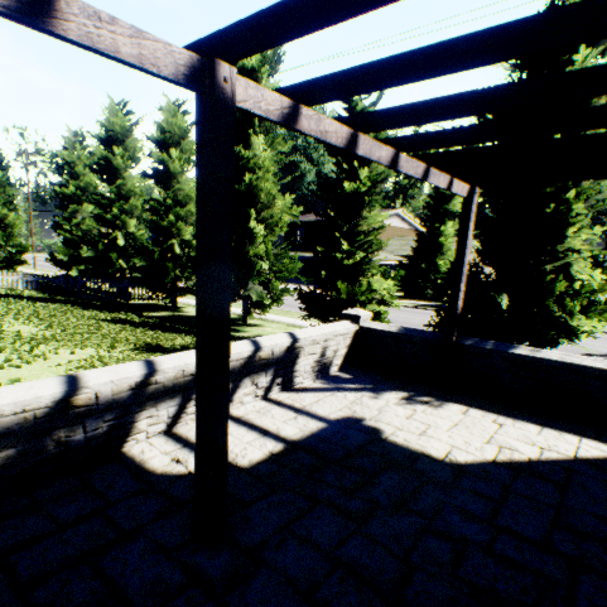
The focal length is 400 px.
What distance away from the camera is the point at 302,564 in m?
2.57

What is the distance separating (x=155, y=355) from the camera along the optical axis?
9323 millimetres

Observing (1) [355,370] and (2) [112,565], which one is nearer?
(2) [112,565]

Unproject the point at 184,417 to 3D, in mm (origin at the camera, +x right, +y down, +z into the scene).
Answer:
(-1373, 1318, 4463)

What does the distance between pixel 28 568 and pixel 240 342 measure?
10.7 ft

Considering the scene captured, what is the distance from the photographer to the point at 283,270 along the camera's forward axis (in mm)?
19284

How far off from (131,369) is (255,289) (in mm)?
13861

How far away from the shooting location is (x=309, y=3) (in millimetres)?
1931

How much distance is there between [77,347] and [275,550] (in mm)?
8062

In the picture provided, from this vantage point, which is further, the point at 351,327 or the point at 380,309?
the point at 380,309

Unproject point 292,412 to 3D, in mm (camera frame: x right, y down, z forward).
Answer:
(-157, 1425, 5148)

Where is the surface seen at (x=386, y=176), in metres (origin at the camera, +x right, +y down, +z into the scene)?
(2.74, -4.22, 14.32)

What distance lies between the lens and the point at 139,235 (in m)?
23.8

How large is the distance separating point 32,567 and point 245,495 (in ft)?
5.16

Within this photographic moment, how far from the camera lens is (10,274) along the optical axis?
726 inches

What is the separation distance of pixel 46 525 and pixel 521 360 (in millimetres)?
5978

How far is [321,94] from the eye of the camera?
9.38 feet

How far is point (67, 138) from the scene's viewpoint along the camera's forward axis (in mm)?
26783

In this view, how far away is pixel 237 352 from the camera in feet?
16.4

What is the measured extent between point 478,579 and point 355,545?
806 millimetres

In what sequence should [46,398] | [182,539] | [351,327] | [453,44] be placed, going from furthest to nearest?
[351,327], [46,398], [182,539], [453,44]

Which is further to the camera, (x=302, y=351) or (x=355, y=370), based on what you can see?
(x=355, y=370)

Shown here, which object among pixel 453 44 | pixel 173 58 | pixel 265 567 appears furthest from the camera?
pixel 265 567
